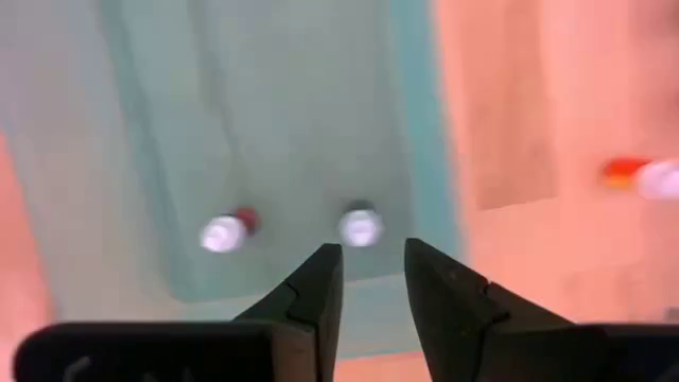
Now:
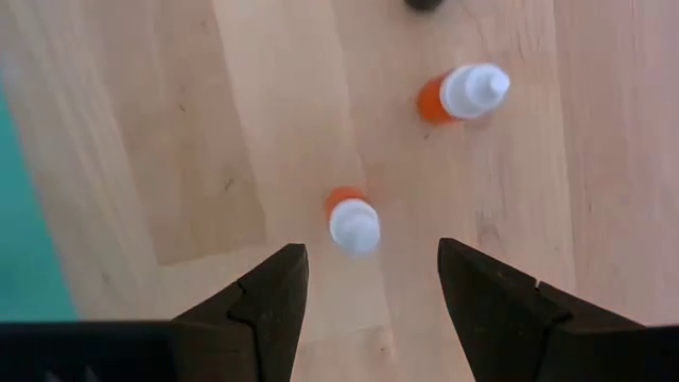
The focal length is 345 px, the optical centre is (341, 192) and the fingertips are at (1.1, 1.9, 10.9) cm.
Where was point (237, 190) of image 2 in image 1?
[541, 157]
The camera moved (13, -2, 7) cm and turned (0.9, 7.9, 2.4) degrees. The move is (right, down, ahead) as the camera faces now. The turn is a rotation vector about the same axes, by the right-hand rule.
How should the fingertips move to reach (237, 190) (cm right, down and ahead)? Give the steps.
In image 1: (541, 157)
Lens distortion: small
Without the rotation = (541, 157) rotated by (-0.9, -7.9, -2.4) degrees = (480, 158)
Shift in x = 480 - 237 = 243 px
Pixels from centre = 480 - 341 = 139 px
Depth = (focal length · move right - pixels from centre · move ahead) / shift = (345 · 13 - 139 · 7) / 243 = (4485 - 973) / 243 = 3512 / 243 = 14.5 cm
Right of the camera = (x - centre x) · depth / focal length = (237 - 341) · 14.5 / 345 = -4.4 cm
Down from the camera = (y - centre y) · depth / focal length = (190 - 192) · 14.5 / 345 = -0.1 cm
Offset = (right, down, depth) - fingertips = (-4.4, -0.1, 14.5) - (1.1, 1.9, 10.9) = (-5.5, -2.0, 3.6) cm
Between the fingers? no
